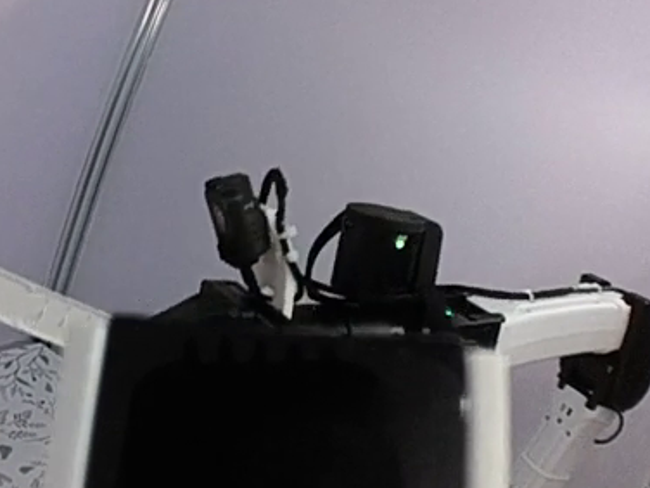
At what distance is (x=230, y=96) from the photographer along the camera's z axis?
89.1cm

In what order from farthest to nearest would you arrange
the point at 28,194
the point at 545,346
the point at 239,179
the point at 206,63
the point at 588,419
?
the point at 206,63, the point at 28,194, the point at 588,419, the point at 545,346, the point at 239,179

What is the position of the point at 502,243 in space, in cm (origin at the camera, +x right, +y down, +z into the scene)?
(24.9, 0.2, 80.8)

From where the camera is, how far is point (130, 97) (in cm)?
93.0

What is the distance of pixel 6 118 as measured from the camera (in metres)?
0.708

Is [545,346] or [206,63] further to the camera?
[206,63]

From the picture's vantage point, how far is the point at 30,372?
0.821 metres

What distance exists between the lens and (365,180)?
848 millimetres

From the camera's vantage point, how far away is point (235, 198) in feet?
1.120

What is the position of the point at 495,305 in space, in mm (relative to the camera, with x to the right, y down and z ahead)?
(142, 52, 478)

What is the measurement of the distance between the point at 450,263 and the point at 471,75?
269 mm

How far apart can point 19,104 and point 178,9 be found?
0.328 meters

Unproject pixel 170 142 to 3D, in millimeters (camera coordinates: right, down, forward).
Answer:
(-250, -162, 920)

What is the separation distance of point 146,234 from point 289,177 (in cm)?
26.1

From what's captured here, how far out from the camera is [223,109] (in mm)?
895

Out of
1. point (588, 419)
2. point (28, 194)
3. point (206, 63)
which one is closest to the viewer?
point (588, 419)

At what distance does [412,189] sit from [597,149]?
0.901 feet

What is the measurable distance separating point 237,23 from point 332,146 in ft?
0.837

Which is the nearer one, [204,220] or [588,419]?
[588,419]

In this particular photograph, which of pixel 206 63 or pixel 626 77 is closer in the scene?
pixel 626 77

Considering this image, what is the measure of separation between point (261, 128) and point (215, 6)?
0.225 m

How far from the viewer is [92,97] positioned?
86.9 centimetres

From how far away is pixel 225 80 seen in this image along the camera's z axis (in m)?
0.893
